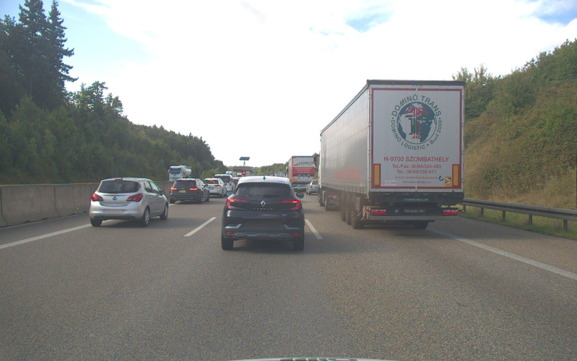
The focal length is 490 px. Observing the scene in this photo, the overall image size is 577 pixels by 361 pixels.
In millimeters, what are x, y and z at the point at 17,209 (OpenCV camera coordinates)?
(-8665, 946, 15266)

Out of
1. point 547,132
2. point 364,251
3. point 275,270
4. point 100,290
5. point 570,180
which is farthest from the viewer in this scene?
point 547,132

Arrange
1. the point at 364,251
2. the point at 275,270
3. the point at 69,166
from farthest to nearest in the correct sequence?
the point at 69,166 → the point at 364,251 → the point at 275,270

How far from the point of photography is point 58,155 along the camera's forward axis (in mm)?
69483

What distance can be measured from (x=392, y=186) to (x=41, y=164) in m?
60.7

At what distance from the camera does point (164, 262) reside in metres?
8.77

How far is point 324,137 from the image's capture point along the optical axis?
25.1 metres

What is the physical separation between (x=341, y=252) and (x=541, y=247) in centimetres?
486

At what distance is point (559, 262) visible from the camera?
9.27 meters

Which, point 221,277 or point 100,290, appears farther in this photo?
point 221,277

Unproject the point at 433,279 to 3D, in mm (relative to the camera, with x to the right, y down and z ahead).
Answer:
(2212, 1525, 7638)

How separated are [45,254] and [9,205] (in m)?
6.39

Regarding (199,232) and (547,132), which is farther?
(547,132)

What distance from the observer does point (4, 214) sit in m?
14.5

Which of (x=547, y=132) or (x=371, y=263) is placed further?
(x=547, y=132)

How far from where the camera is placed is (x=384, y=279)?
7641 mm

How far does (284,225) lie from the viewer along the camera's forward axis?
9.88m

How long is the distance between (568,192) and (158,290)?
20.1 m

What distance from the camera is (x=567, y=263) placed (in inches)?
363

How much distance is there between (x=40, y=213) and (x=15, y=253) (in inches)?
300

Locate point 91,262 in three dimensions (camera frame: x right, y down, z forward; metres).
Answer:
(-3.62, 1.46, 8.73)

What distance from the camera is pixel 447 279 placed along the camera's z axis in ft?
25.1

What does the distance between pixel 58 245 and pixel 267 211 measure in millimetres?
4945
